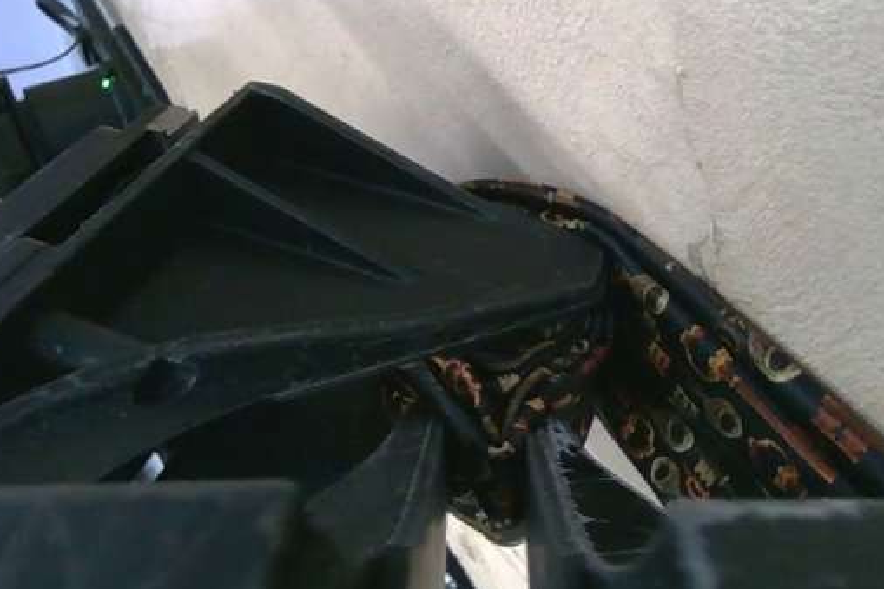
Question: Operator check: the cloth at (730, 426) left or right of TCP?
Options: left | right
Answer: right

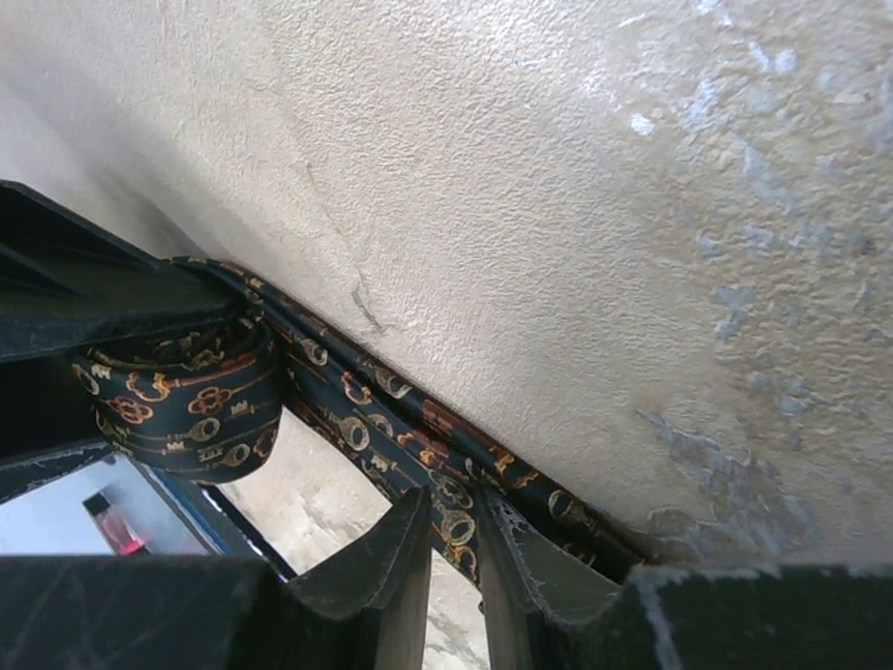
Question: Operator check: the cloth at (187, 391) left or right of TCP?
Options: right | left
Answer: left

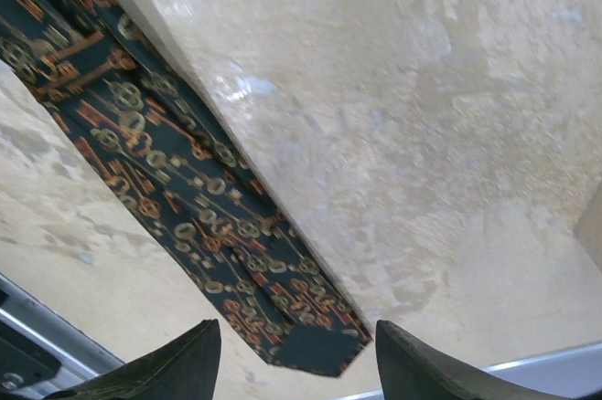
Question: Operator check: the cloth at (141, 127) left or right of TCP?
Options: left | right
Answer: left

